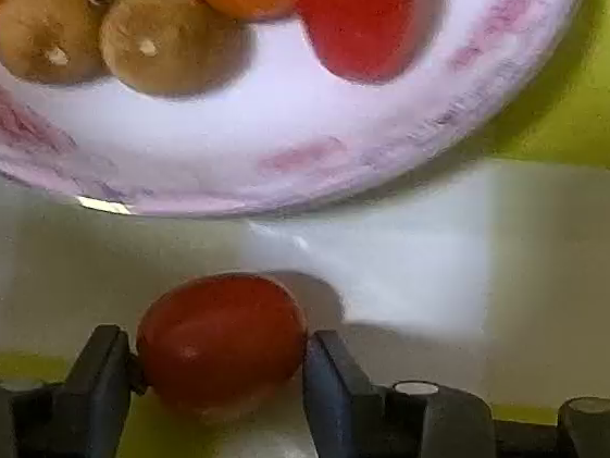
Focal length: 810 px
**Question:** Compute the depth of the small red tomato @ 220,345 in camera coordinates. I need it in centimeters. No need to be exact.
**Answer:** It's about 14 cm away.

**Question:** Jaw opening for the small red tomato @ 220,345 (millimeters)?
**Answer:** Close to 30 mm.

